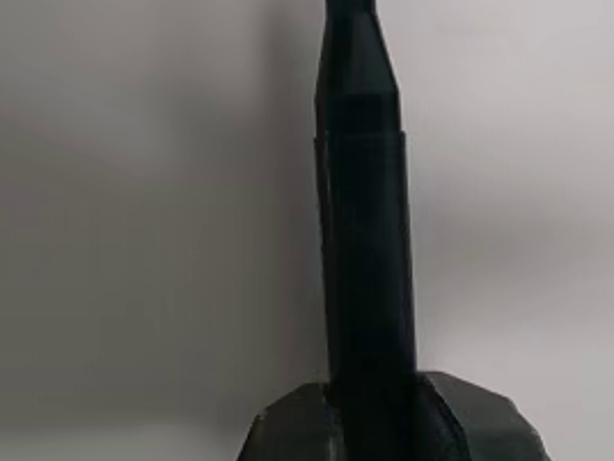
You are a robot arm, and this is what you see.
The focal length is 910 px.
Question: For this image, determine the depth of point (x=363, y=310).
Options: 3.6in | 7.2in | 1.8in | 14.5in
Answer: 3.6in

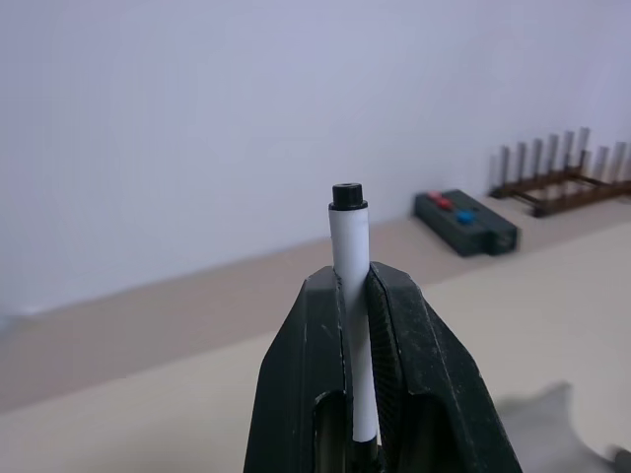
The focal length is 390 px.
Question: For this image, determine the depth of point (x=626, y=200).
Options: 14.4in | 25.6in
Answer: 25.6in

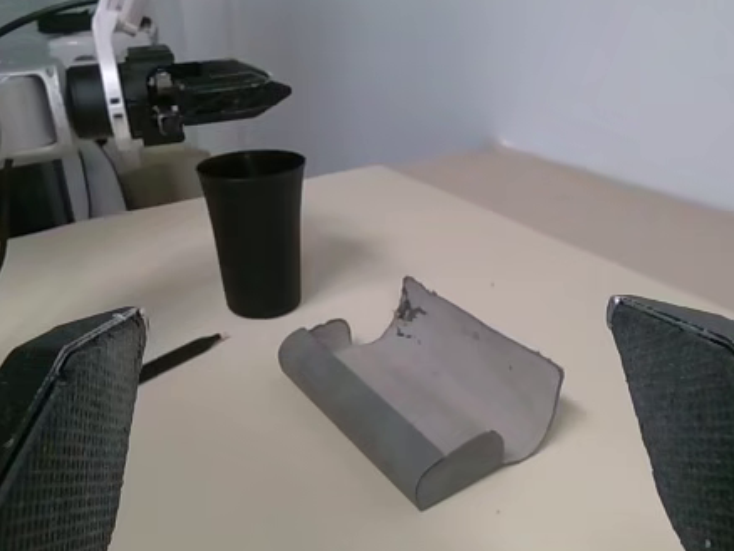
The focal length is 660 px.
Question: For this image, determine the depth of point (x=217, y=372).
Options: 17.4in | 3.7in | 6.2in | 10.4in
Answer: 17.4in

